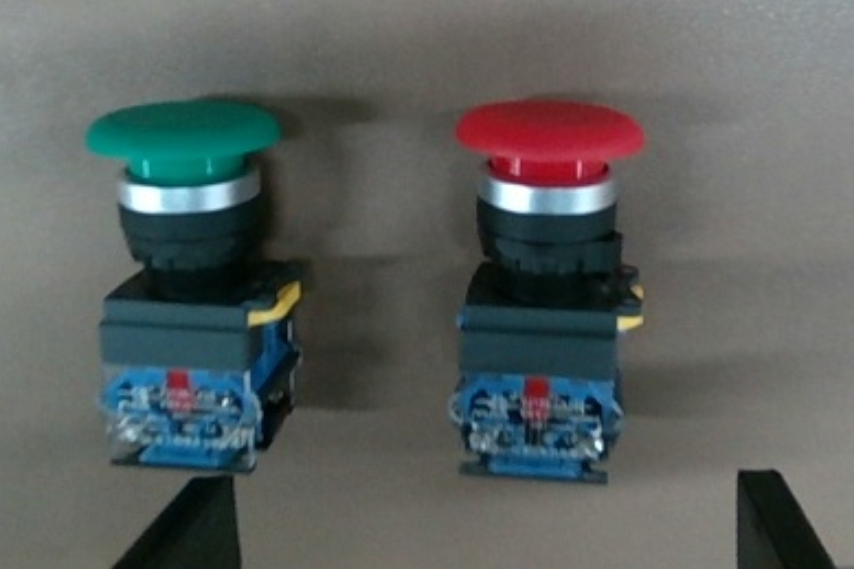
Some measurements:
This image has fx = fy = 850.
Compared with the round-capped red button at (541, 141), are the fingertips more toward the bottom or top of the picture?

The fingertips are closer to the bottom edge than the round-capped red button at (541, 141).

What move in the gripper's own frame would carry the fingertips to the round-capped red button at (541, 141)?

Move the gripper 0.011 metres to the right, 0.066 metres up and 0.013 metres forward.

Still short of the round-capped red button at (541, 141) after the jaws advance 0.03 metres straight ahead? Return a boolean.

False

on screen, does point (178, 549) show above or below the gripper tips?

In the image, point (178, 549) is below the gripper tips.

